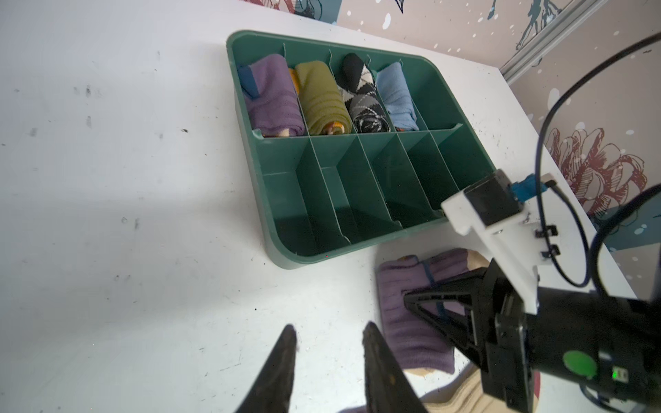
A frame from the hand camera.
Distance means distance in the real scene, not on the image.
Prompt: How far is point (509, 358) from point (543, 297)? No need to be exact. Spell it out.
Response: Five centimetres

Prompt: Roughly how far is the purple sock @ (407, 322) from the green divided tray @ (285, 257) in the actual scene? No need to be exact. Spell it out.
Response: Fifteen centimetres

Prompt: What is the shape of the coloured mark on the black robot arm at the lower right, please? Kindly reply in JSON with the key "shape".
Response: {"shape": "round"}

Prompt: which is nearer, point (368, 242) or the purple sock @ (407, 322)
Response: Point (368, 242)

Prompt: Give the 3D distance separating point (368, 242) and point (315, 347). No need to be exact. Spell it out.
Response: Twelve centimetres

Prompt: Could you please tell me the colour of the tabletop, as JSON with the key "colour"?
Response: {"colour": "white"}

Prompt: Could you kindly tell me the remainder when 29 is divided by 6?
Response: The remainder is 5.

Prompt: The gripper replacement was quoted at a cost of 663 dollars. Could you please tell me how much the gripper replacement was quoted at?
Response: The gripper replacement was quoted at 663 dollars.

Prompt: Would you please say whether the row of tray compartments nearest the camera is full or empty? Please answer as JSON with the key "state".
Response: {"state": "empty"}

